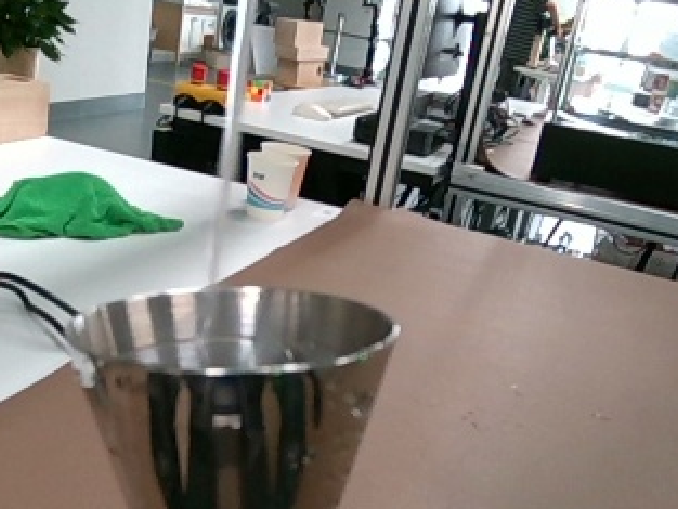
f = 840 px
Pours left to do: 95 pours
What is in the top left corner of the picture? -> A leafy green plant
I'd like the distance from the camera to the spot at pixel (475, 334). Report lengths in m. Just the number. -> 0.9
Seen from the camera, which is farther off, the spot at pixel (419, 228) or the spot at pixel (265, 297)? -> spot at pixel (419, 228)
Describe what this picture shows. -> A shiny metal container stands in the foreground on a brown-covered surface, with a green cloth and paper cups on a white table behind it and a cluttered workspace in the background.
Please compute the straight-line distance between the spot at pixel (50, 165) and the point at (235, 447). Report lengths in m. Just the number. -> 1.2
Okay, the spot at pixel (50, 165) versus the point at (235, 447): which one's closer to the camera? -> point at (235, 447)
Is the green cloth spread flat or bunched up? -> The green cloth is bunched up in a heap.
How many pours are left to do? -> There are 95 pours left to do.
